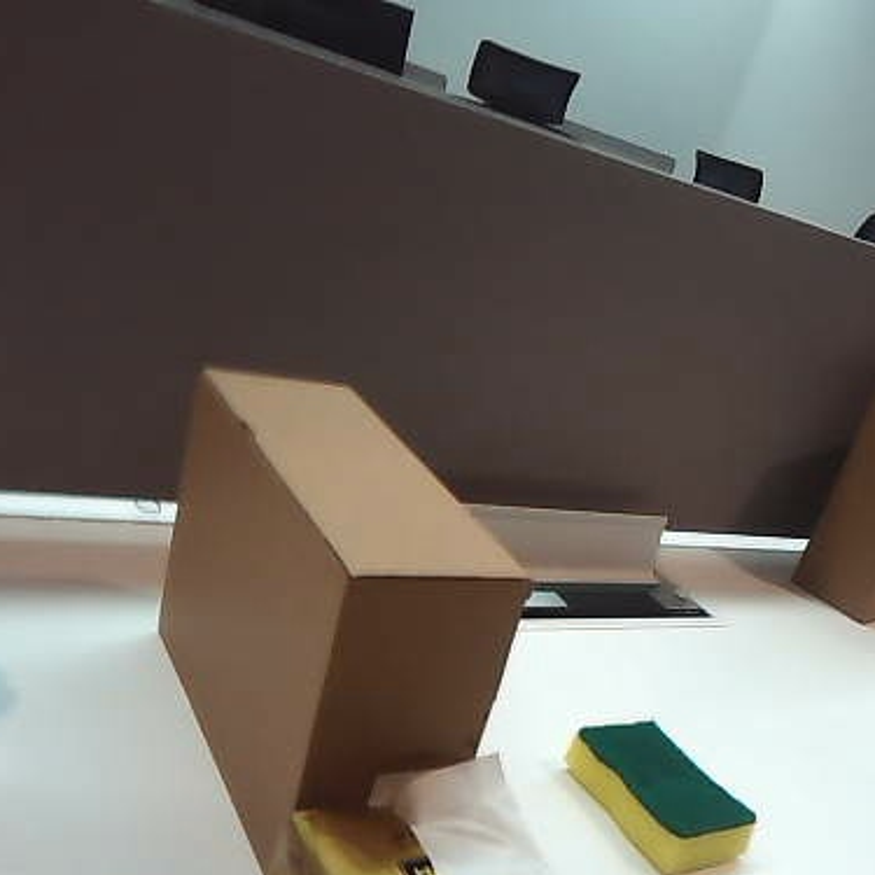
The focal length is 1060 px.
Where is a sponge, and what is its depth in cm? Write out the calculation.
Position in the image: (684, 822)
Opposite edges: (592, 728), (724, 860)
Size in the image = sqrt((724 - 592)^2 + (860 - 728)^2) = 187 px
Physical size: about 11.1 cm
Depth = focal length * physical size / size in the image = 1060 * 11.1 / 187 = 62.9 cm
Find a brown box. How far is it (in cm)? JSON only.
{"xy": [341, 607], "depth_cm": 43.4}
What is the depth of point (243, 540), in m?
0.534
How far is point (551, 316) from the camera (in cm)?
87.0
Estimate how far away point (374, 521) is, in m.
0.480
